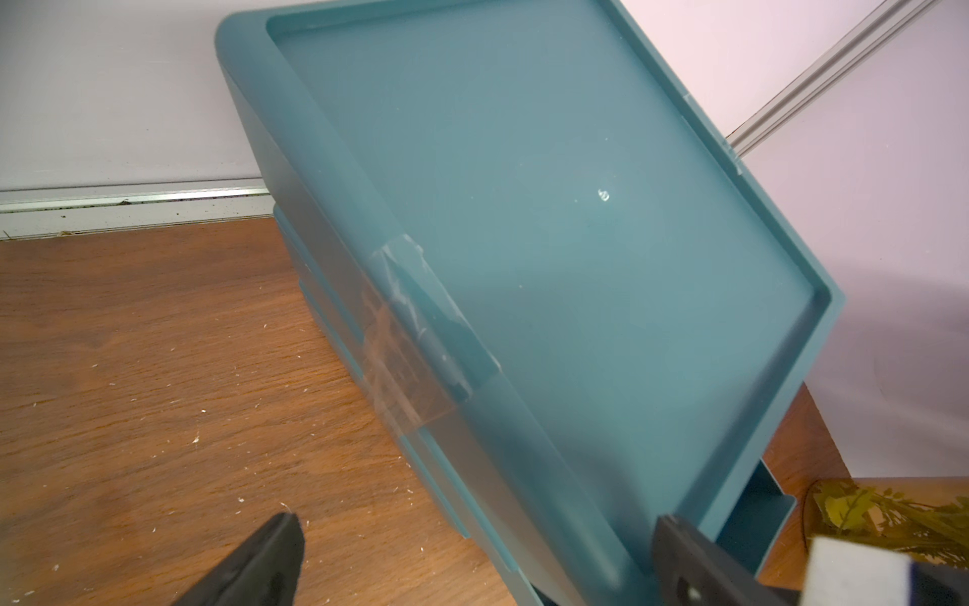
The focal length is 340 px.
To aim the arm at the chest at (551, 209), jog it 2.5 cm right and 6.5 cm up.
Along the tool axis, the chest at (551, 209) sits beyond the tool tip by 6.8 cm.
